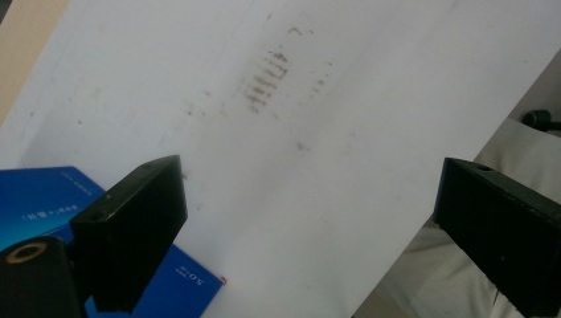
**Question:** In this picture, how far from the camera is the spot at pixel (x=376, y=57) (centimeters)?
**Answer:** Its depth is about 31.3 centimetres.

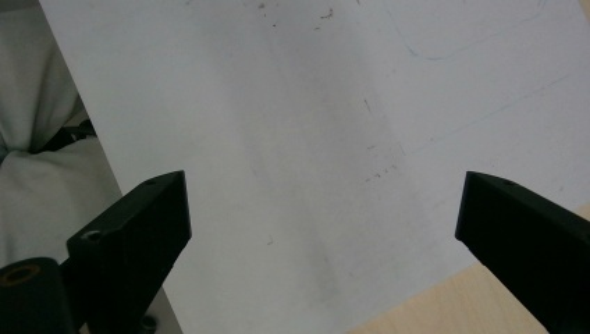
**Question:** In this picture, how far from the camera is the spot at pixel (x=576, y=176) (centimeters)?
**Answer:** Its depth is about 30.8 centimetres.

